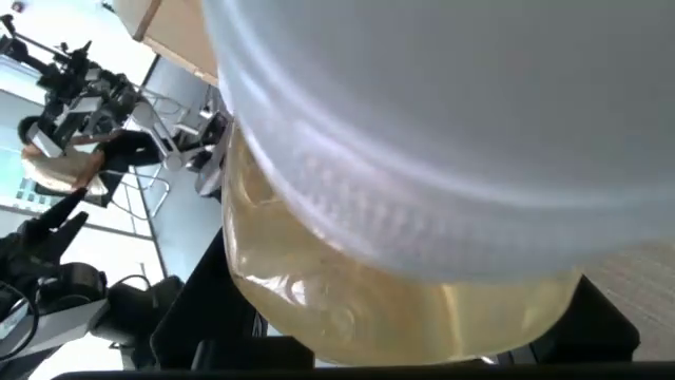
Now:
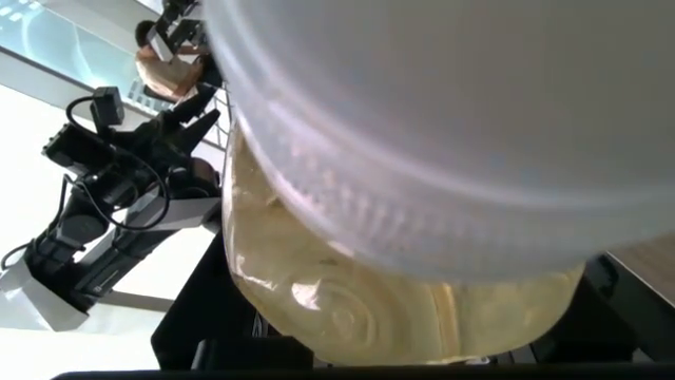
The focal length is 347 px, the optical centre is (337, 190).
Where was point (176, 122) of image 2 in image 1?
[44, 230]
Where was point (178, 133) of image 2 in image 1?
[47, 240]
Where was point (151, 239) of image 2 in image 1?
[22, 368]
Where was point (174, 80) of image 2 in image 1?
[71, 173]
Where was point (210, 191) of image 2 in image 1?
[92, 296]
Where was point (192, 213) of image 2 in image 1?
[72, 324]
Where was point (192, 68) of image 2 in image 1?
[91, 157]
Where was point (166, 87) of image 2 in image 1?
[62, 181]
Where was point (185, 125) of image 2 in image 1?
[55, 230]
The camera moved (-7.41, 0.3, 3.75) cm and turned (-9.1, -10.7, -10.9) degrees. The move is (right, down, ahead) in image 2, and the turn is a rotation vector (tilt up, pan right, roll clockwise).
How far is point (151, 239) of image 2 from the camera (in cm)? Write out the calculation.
In image 1: (22, 368)
Lens distortion: small
With the camera's turn undone = (22, 368) rotated by (9.1, 10.7, 10.9) degrees = (118, 240)
Disparity in x = 118 - 151 = -33 px
Pixels from centre = 118 - 337 = -219 px
Depth = (focal length * move right - pixels from centre * move ahead) / disparity = (347 * (-7.41) - (-219) * 3.75) / (-33) = (-2571.27 - (-821.25)) / (-33) = -1750.02 / (-33) = 53.0 cm
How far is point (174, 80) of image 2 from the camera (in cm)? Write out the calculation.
In image 1: (71, 173)
Lens distortion: small
With the camera's turn undone = (71, 173) rotated by (9.1, 10.7, 10.9) degrees = (168, 82)
Disparity in x = 168 - 174 = -6 px, too small to triangulate
Estimated depth ~ 267.3 cm
